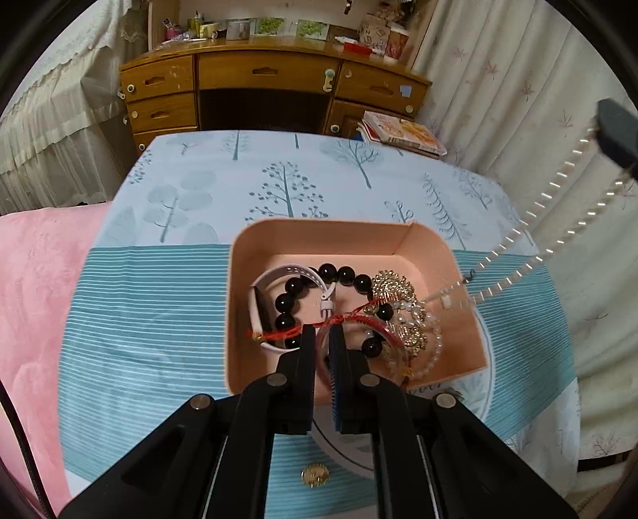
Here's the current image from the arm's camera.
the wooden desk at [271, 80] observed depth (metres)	0.644
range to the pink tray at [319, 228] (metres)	0.186
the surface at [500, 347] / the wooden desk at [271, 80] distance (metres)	0.928
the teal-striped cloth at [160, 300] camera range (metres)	0.172
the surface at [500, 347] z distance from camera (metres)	0.203
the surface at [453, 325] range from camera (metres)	0.178
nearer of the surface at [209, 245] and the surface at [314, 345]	surface at [314, 345]
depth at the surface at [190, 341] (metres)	0.161
